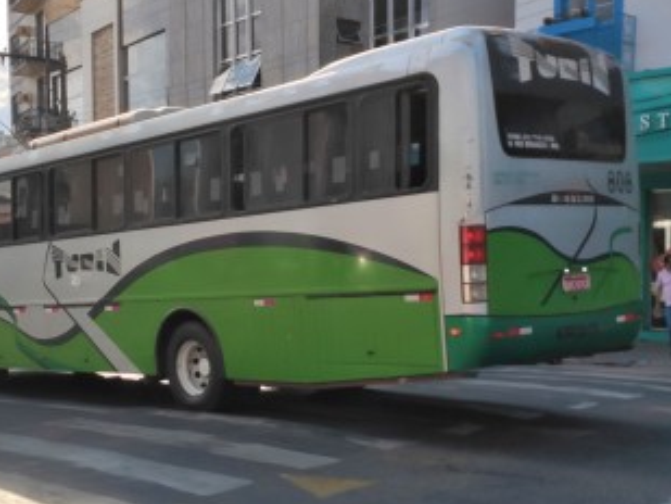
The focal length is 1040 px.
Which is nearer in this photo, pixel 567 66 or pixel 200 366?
pixel 567 66

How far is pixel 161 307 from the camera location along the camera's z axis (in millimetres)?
11867

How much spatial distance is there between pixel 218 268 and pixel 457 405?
3.09 metres

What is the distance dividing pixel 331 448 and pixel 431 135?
2.86m

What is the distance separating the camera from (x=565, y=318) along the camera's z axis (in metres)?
9.22

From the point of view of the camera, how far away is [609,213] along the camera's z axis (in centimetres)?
971

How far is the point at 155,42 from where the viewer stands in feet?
128

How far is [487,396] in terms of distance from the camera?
1248 centimetres

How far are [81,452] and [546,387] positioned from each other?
6.52 metres

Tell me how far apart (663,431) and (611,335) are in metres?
1.02

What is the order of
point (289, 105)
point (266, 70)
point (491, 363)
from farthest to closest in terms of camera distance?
point (266, 70) > point (289, 105) > point (491, 363)

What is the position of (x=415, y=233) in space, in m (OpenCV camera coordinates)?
(0.69, -0.16, 8.95)

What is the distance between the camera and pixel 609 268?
382 inches

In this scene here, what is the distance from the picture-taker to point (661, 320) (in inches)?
847

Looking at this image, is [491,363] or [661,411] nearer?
[491,363]

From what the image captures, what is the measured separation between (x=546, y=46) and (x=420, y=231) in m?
2.10

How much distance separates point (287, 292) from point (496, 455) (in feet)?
9.01

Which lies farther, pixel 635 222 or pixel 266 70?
pixel 266 70

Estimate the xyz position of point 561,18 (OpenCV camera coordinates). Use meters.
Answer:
(4.69, -4.83, 21.96)

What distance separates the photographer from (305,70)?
29.3 m

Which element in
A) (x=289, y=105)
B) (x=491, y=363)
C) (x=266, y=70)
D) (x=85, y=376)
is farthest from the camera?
(x=266, y=70)

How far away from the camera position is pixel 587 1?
21839 mm

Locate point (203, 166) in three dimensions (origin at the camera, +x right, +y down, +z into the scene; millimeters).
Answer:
(-1430, -921, 11288)
